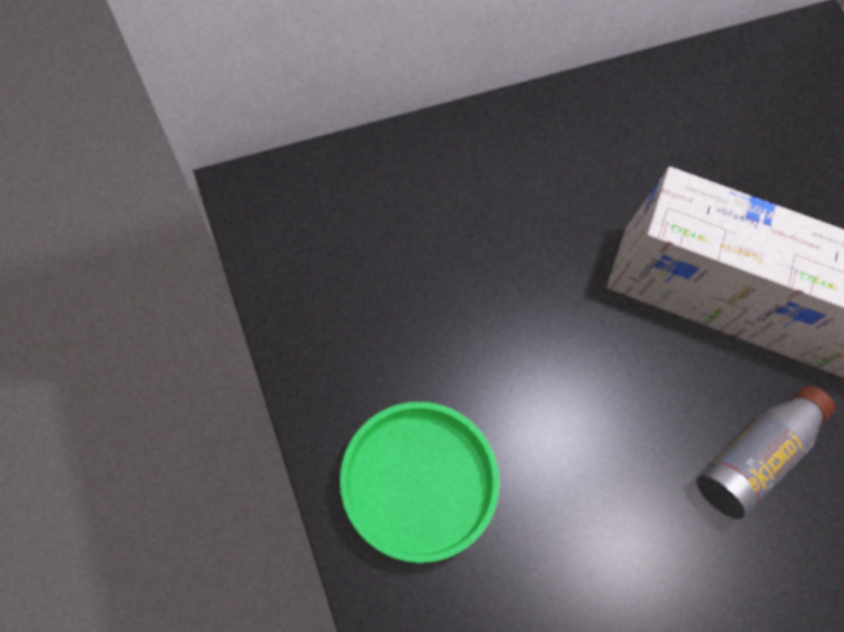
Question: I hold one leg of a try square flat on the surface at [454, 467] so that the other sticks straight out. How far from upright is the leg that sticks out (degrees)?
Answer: Around 0°.

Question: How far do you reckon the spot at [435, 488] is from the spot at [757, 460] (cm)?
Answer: Around 24.6 centimeters.

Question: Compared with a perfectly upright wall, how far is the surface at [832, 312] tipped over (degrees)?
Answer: Around 1°.

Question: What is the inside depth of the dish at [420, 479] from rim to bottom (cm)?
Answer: Around 1.9 centimeters.

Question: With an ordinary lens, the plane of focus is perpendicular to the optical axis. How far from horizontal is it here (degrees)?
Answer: Around 23°.

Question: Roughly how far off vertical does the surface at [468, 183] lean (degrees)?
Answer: Around 90°.

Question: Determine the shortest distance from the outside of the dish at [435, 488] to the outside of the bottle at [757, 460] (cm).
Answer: Around 15.9 centimeters.

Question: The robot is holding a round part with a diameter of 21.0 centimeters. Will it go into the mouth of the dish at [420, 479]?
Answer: No.

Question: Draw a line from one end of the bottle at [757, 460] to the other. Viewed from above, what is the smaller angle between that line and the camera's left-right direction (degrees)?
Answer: Around 41°.

